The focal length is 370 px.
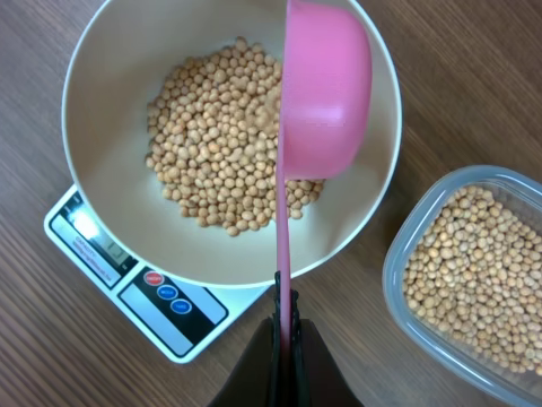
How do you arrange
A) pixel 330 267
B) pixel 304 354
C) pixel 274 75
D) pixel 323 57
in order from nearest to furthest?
pixel 304 354 < pixel 323 57 < pixel 274 75 < pixel 330 267

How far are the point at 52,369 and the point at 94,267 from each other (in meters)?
0.095

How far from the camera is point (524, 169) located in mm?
276

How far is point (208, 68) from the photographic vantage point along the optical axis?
232 mm

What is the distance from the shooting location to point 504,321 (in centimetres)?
24.8

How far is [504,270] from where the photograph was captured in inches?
10.10

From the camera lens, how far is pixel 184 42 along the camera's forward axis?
23.0cm

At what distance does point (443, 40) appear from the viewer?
276 mm

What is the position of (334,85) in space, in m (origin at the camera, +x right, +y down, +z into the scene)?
(0.021, -0.039, 0.121)

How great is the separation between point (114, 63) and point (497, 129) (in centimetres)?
27.4

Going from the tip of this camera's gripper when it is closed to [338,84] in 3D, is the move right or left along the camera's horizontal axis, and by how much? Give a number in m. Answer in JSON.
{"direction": "right", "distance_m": 0.018}

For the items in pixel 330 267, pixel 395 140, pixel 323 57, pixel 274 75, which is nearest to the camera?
pixel 323 57

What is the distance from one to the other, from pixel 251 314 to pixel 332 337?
0.217 feet

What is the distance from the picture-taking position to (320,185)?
233 mm

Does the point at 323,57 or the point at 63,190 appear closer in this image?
the point at 323,57

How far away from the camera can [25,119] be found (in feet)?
0.949

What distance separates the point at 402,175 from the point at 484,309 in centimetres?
11.1

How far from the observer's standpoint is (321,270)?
0.929 feet

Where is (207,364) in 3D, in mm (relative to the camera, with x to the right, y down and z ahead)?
(-50, 126, 289)

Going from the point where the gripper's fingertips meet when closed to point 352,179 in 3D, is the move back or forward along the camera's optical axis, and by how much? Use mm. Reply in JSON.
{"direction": "forward", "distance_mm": 112}

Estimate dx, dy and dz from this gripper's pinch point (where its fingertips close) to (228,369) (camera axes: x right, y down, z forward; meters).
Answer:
(-0.037, 0.095, 0.193)

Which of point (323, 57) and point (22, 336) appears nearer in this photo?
point (323, 57)

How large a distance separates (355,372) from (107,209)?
0.717ft

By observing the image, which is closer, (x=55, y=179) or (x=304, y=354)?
(x=304, y=354)

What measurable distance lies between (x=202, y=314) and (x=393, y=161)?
0.573 ft

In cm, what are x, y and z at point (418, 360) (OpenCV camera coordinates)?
(11.7, 12.4, 28.3)

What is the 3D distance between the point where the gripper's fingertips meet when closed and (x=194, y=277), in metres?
0.102
